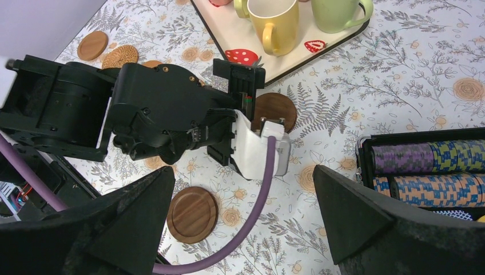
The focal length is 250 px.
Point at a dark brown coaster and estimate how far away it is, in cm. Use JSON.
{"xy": [193, 209], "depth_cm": 40.5}
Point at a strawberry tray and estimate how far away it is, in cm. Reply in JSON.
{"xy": [238, 43], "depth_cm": 50.8}
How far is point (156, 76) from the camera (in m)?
0.186
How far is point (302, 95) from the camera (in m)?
0.432
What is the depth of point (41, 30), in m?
0.683
